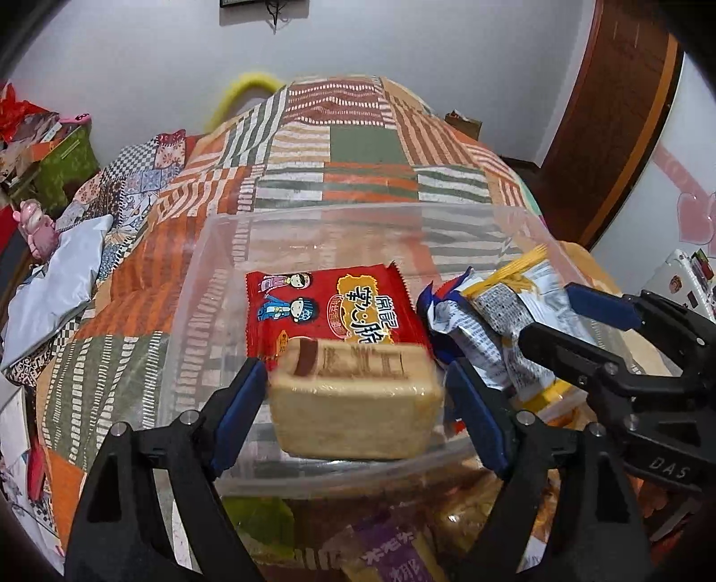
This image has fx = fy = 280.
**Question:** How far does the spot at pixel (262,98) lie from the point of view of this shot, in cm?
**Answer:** 108.0 centimeters.

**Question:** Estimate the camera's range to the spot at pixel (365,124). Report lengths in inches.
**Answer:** 15.4 inches.

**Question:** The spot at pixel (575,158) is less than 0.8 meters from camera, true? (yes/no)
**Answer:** No.

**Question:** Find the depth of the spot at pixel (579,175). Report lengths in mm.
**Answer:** 1386 millimeters.

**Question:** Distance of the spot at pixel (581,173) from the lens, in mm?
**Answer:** 1369 millimeters.

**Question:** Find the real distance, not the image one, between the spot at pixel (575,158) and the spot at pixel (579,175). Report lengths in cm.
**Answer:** 13.5 centimeters.

